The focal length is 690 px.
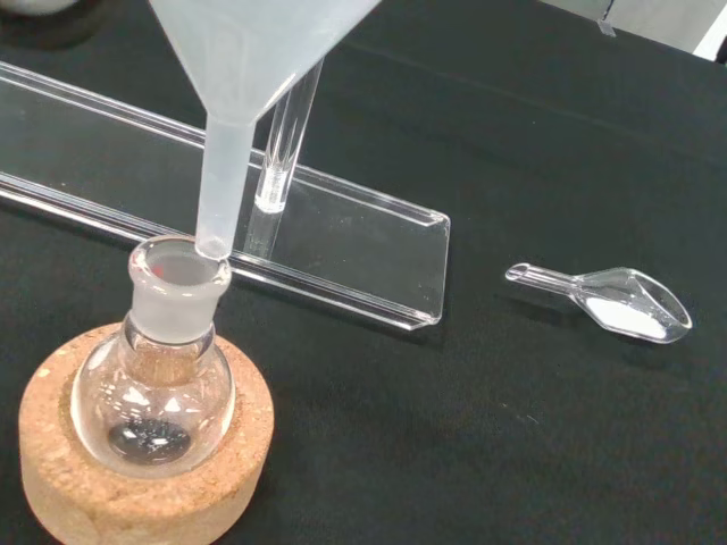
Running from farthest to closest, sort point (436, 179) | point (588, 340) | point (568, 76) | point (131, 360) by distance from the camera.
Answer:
point (568, 76), point (436, 179), point (588, 340), point (131, 360)

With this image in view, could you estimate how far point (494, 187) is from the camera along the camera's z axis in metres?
0.47

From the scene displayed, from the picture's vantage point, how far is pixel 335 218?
1.225ft

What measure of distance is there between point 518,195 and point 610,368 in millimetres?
151

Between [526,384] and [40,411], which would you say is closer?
[40,411]

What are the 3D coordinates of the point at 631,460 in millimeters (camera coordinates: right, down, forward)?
(119, 84, 315)

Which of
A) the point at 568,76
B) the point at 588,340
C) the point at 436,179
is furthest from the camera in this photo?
the point at 568,76

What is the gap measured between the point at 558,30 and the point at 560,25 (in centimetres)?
1.9

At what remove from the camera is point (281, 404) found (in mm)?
278

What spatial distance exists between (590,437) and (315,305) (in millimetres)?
140

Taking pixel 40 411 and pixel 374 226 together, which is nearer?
pixel 40 411

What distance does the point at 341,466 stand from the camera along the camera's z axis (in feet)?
0.87

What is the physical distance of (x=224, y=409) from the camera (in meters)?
0.22

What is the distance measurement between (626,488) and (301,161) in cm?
24.9

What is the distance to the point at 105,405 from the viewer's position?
0.21 metres

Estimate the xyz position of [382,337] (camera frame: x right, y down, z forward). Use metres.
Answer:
(0.007, 0.030, 0.325)

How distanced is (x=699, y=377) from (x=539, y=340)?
9.5 cm

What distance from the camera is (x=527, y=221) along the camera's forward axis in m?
0.45

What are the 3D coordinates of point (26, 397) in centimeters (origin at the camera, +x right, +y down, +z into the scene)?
(-10.4, 3.8, 21.4)

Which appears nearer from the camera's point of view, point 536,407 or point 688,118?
point 536,407

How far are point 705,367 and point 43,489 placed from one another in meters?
0.34

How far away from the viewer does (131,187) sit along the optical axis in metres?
0.34

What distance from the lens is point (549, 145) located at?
1.782ft
